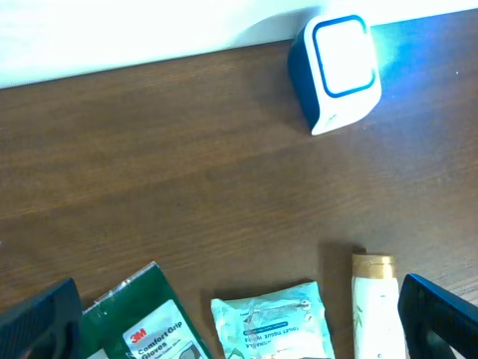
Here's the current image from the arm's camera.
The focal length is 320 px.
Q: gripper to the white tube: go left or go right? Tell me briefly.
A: right
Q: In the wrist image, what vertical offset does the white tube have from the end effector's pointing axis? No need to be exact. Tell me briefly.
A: Roughly 0.24 meters down.
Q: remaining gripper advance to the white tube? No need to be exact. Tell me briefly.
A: 0.17 meters ahead.
